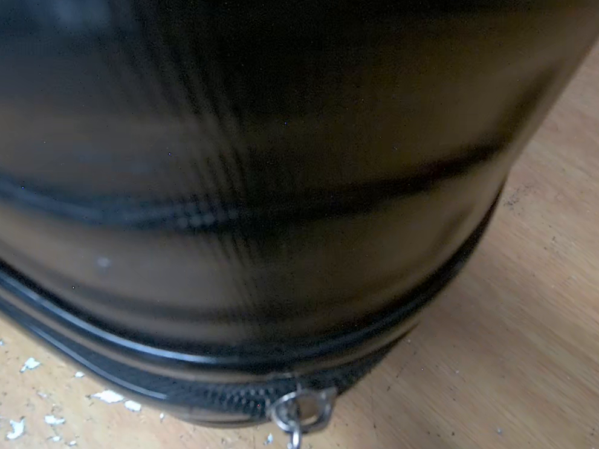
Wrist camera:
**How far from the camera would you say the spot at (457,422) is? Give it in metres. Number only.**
0.178

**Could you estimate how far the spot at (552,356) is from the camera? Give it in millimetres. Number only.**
200

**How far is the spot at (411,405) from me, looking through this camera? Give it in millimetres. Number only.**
179

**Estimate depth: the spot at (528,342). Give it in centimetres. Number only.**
20.3

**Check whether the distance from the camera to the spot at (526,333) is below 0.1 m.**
no

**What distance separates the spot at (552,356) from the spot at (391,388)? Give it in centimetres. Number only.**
8.1

